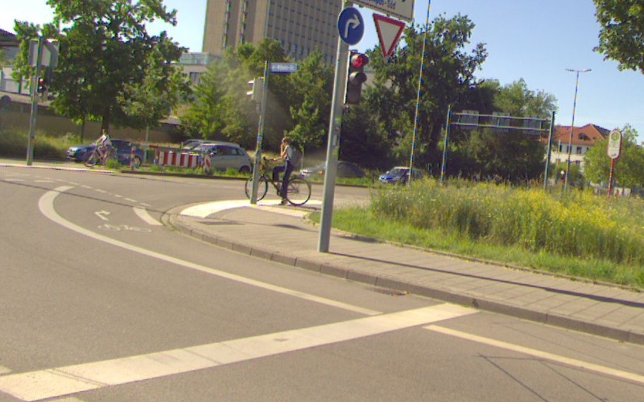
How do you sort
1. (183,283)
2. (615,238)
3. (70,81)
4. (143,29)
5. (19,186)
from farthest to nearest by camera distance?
(143,29) > (70,81) > (19,186) > (615,238) > (183,283)

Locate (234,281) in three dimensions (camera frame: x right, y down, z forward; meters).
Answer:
(-1.06, 0.96, 9.62)

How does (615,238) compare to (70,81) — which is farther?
(70,81)

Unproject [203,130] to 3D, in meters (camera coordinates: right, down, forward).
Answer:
(-9.67, -5.68, 64.45)

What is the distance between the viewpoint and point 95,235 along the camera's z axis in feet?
40.7

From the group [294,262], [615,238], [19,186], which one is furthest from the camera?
[19,186]

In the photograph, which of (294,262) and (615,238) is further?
(615,238)

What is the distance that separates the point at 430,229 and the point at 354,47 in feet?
14.6

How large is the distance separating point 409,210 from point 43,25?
44813mm

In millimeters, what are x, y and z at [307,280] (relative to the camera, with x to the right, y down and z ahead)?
(-174, 1031, 10232)

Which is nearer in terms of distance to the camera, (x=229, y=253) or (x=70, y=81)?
(x=229, y=253)

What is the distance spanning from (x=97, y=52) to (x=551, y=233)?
148 ft

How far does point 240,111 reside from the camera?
2704 inches

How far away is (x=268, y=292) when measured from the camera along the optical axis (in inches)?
354

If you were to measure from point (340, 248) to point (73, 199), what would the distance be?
7.05m

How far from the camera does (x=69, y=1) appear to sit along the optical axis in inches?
2054

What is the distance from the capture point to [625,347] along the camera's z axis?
7.94 meters

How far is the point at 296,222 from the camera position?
16486 mm

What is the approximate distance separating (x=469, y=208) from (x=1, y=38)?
72.9 m

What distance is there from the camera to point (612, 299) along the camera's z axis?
10.3 metres

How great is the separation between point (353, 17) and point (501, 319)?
5468mm

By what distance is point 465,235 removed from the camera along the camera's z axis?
569 inches

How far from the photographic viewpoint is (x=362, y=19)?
12161mm
